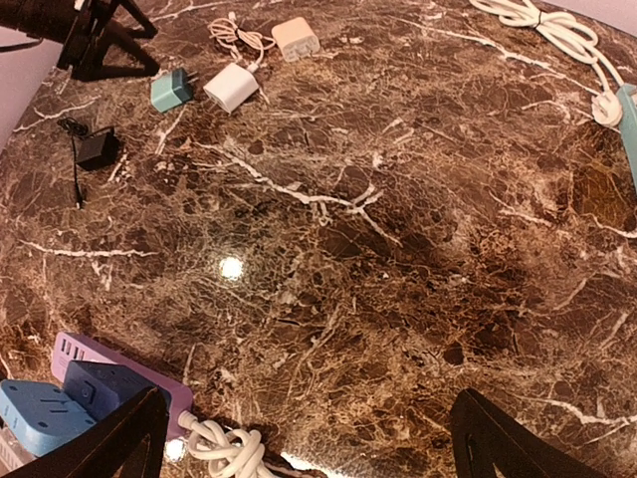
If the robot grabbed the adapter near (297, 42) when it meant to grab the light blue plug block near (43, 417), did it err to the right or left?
right
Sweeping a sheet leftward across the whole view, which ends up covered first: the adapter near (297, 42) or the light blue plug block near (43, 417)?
the adapter
